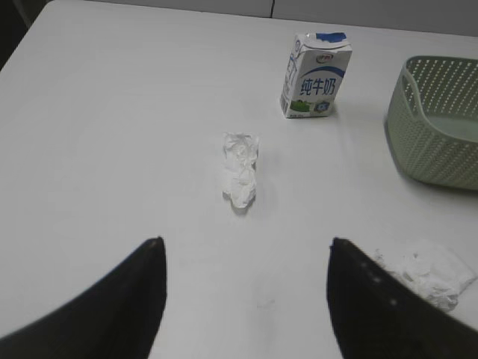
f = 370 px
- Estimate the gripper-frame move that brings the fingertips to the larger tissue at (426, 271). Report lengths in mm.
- right: 177 mm / down: 150 mm / forward: 199 mm
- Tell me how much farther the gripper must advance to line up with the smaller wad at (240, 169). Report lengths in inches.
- 11.1 in
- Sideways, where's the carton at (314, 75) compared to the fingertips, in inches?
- right: 3.5 in
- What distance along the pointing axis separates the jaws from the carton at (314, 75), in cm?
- 36.4 cm
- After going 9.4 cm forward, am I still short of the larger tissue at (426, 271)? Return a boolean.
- true
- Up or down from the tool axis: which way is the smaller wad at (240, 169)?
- down
